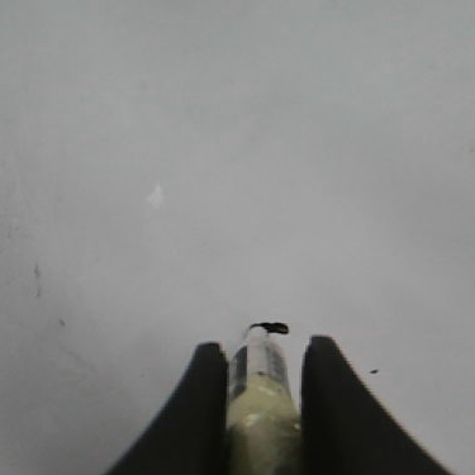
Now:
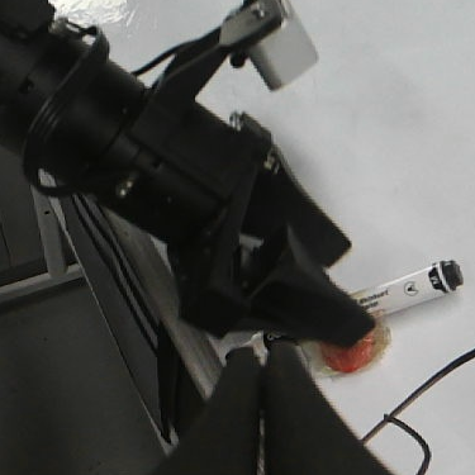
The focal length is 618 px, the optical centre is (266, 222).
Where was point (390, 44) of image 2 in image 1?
out of view
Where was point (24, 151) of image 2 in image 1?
moved
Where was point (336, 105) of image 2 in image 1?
out of view
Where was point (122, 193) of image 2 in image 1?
moved
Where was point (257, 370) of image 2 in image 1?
on the gripper
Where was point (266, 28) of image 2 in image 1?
moved
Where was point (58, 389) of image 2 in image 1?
out of view
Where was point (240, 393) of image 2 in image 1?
on the gripper
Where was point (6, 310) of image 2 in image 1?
out of view
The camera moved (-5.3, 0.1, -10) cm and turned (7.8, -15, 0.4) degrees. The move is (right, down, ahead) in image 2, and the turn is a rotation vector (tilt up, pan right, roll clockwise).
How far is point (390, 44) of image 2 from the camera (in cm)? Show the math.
In image 1: out of view, so can't triangulate
Depth ≈ 36.8 cm
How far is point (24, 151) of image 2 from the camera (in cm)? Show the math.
In image 1: it moved, so can't triangulate
Depth ≈ 24.4 cm
